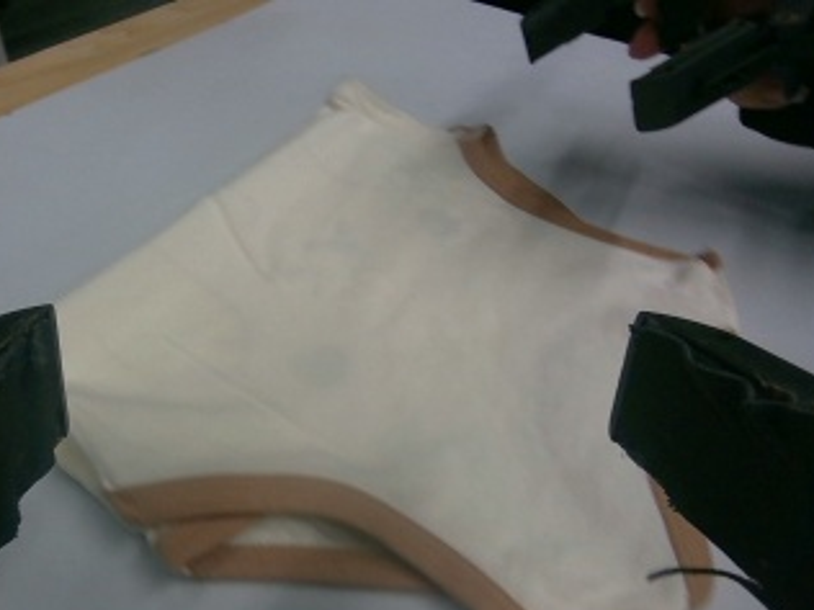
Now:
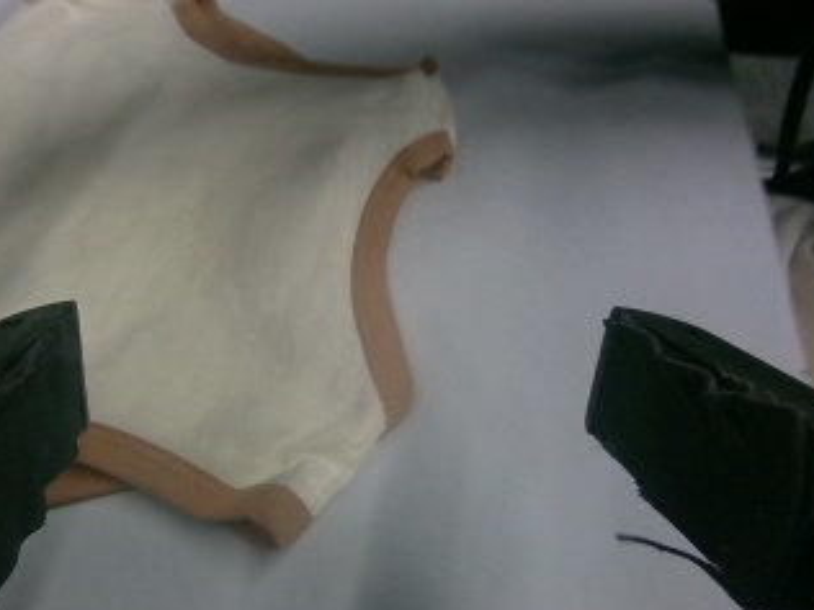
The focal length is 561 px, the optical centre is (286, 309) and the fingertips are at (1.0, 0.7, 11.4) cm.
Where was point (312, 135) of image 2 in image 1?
[601, 297]
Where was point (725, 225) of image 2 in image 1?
out of view
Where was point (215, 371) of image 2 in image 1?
[521, 505]
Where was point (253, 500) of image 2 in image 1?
out of view
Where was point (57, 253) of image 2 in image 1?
[366, 347]
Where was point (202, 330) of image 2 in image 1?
[506, 462]
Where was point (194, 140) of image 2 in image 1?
[484, 271]
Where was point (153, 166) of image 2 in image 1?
[447, 286]
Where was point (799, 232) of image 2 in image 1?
out of view
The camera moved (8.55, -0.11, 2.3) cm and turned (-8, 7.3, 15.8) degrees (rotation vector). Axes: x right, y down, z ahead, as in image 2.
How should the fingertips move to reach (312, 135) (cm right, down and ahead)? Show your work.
Match in image 1: (601, 297)
Lens distortion: small
Corrected for the turn = (601, 297) rotated by (8, -7.3, -15.8) degrees = (495, 149)
Shift in x = 495 - 312 = 183 px
Pixels from centre = 495 - 286 = 209 px
Depth = (focal length * move right - pixels from centre * move ahead) / shift = (561 * 8.55 - 209 * 2.3) / 183 = (4796.55 - 480.7) / 183 = 4315.85 / 183 = 23.6 cm
Right of the camera = (x - centre x) * depth / focal length = (312 - 286) * 23.6 / 561 = 1.1 cm
Down from the camera = (y - centre y) * depth / focal length = (135 - 309) * 23.6 / 561 = -7.3 cm
Offset = (right, down, depth) - fingertips = (1.1, -7.3, 23.6) - (1.0, 0.7, 11.4) = (0.1, -8.0, 12.2) cm
Is that point where the fingertips would close? no
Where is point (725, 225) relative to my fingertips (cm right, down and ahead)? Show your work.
Match in image 1: out of view, so can't triangulate
Depth: about 20.7 cm
Right of the camera: about 16.4 cm
Down from the camera: about -3.2 cm
Offset = (right, down, depth) - fingertips = (16.4, -3.2, 20.7) - (1.0, 0.7, 11.4) = (15.4, -3.9, 9.3) cm
Is that point where the fingertips would close? no
